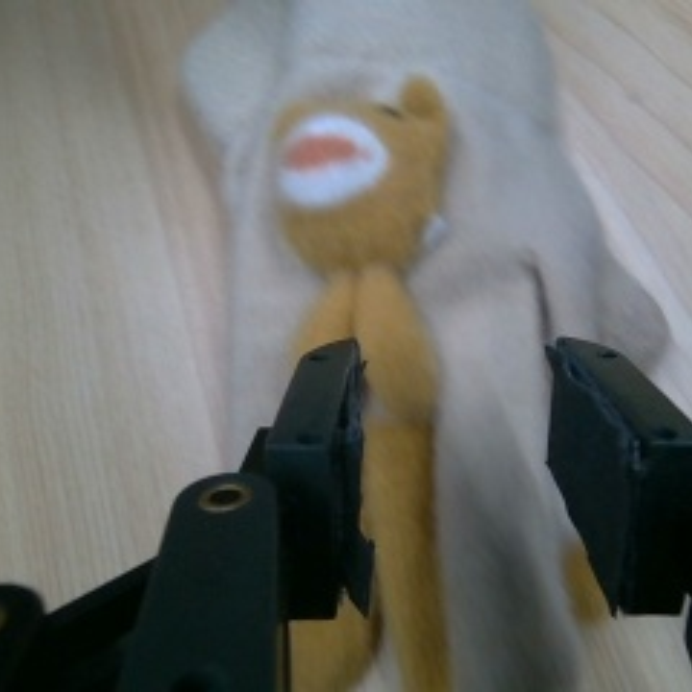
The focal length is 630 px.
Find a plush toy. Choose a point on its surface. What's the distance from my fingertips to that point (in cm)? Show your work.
Where the fingertips would meet: pixel (452, 382), depth: about 11.2 cm
Plush toy: pixel (439, 73), depth: about 15.5 cm
Forward = object depth - fingertip depth = 15.5 - 11.2 = 4.3 cm
Right of the fingertips: about 0.0 cm
Down from the fingertips: about -7.4 cm
Distance = sqrt(forward^2 + right^2 + down^2) = sqrt(4.3^2 + 0.0^2 + (-7.4)^2) = 8.6 cm
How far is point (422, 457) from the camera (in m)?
0.11
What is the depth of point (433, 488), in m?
0.11
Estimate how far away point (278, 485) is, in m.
0.07
